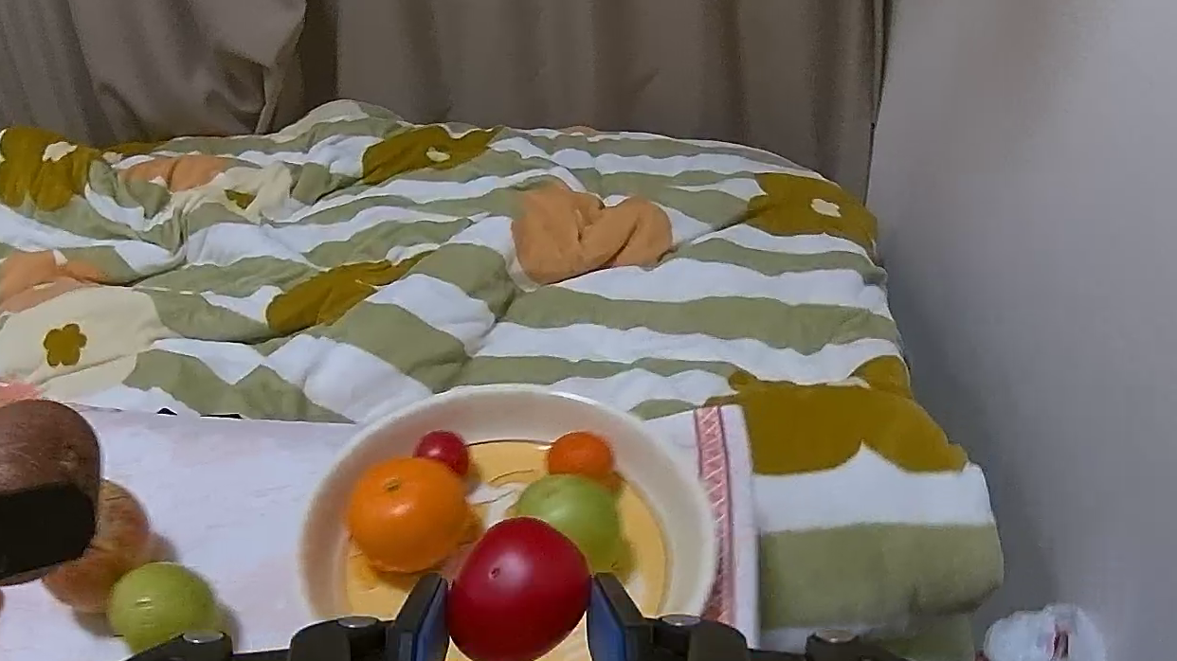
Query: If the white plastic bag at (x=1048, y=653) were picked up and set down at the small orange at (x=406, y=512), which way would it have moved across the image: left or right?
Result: Left.
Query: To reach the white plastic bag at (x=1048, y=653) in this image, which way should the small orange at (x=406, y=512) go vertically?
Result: Down.
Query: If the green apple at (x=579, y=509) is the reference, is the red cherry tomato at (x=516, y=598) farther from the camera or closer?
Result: Closer.
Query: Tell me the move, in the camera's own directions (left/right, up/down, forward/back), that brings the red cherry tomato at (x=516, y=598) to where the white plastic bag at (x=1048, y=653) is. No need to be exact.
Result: 53 centimeters to the right, 20 centimeters down, 39 centimeters forward.
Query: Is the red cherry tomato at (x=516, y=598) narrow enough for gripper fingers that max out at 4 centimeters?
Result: Yes.
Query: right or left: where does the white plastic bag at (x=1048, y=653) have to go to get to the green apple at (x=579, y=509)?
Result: Left.
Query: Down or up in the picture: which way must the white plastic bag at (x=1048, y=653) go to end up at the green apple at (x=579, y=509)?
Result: Up.
